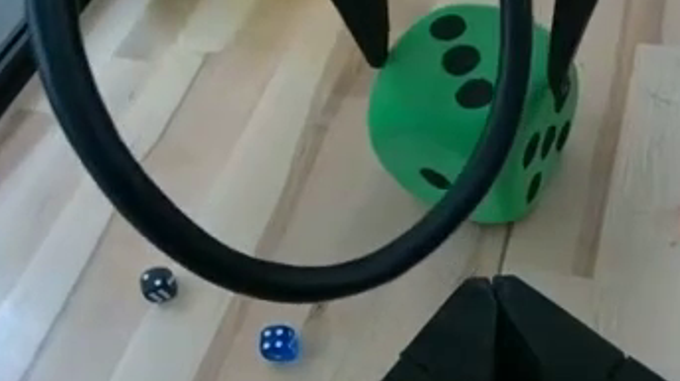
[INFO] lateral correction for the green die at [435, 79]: left
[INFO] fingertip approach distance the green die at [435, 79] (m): 0.18
